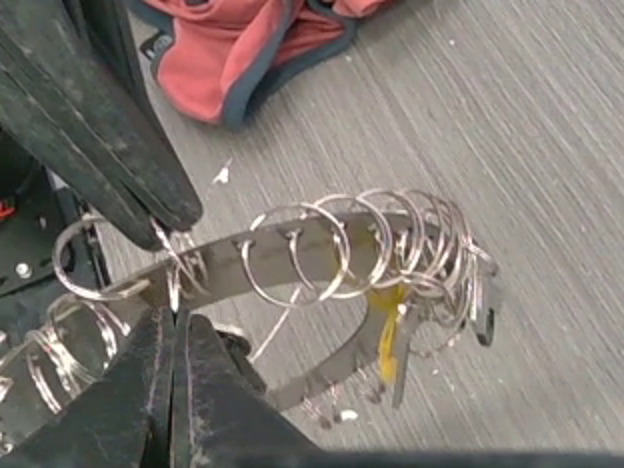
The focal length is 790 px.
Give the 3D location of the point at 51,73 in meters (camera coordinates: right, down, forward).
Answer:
(-0.043, -0.027, 0.126)

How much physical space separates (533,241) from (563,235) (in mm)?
18

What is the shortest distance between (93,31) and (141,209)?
4.1 centimetres

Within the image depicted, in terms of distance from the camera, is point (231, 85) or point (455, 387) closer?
point (455, 387)

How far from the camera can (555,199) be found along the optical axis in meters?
0.520

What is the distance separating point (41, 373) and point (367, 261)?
0.257ft

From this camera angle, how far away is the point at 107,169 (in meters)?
0.138

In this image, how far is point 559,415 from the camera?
18.25 inches

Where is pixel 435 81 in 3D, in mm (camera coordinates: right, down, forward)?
(84, -107, 568)

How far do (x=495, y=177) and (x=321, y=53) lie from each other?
0.511 feet

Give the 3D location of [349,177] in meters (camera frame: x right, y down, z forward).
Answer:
(0.023, -0.039, 0.544)

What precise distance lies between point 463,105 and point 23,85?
46.0 cm

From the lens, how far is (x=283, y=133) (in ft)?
1.854

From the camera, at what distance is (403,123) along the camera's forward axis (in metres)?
0.557

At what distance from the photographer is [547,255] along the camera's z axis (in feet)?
1.656

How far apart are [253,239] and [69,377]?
0.051 meters

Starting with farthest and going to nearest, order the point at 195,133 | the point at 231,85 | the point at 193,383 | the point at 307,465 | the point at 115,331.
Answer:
the point at 195,133, the point at 231,85, the point at 115,331, the point at 193,383, the point at 307,465

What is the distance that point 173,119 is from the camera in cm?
58.3

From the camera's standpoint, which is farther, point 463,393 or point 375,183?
point 375,183

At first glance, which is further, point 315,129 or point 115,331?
point 315,129

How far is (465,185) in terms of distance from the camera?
0.531 metres

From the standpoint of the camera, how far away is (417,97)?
565 millimetres

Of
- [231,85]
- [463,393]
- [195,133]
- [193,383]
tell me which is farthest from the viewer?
[195,133]
